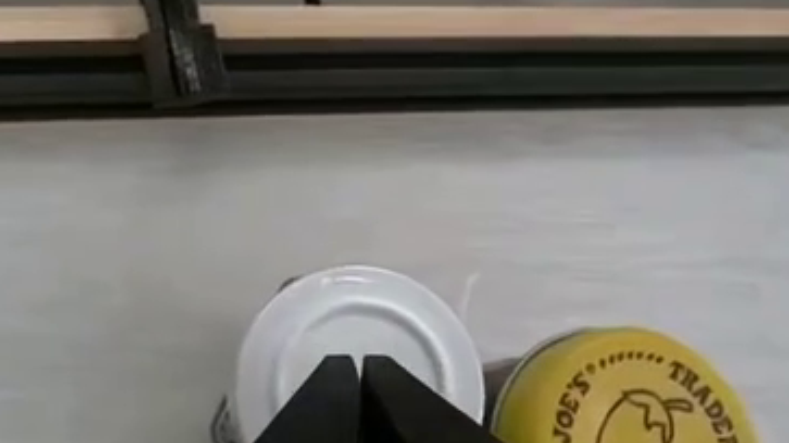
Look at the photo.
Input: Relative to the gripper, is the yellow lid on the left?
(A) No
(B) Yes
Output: A
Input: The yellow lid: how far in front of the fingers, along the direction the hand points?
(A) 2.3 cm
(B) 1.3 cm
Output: B
